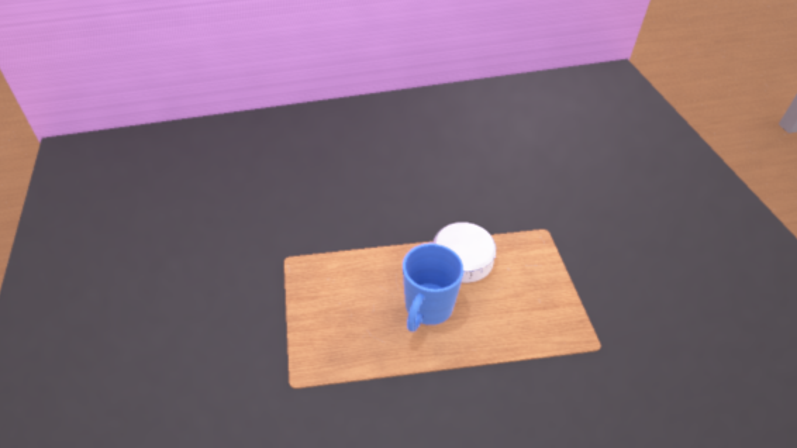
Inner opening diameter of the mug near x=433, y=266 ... 6.8 cm
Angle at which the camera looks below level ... 48 degrees
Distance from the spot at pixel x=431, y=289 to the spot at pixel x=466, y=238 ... 14.1 cm
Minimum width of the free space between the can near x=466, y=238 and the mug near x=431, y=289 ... 1.5 cm
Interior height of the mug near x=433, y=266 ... 7.4 cm
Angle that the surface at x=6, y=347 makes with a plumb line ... 90 degrees
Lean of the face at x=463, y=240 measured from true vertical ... 90 degrees
